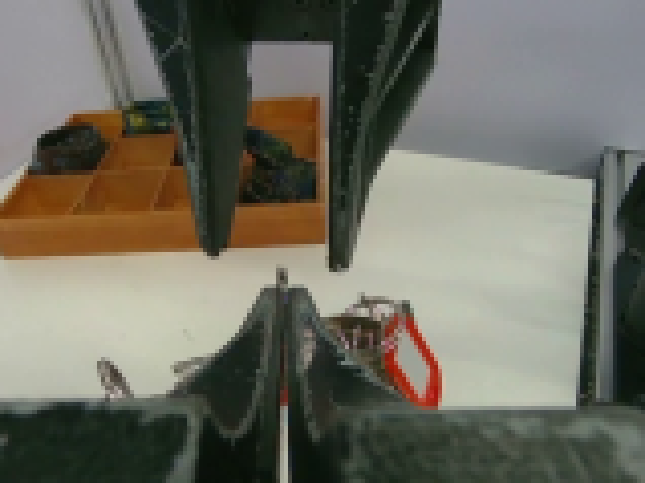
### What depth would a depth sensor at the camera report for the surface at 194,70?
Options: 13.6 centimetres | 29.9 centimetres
13.6 centimetres

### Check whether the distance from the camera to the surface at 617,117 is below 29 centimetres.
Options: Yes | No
No

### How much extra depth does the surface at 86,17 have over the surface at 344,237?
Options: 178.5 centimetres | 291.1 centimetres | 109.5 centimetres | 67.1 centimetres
67.1 centimetres

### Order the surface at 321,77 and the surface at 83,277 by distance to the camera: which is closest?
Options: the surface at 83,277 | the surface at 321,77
the surface at 83,277

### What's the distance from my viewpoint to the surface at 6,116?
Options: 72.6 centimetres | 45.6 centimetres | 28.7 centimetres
72.6 centimetres

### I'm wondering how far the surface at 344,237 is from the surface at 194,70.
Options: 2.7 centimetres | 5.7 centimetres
5.7 centimetres

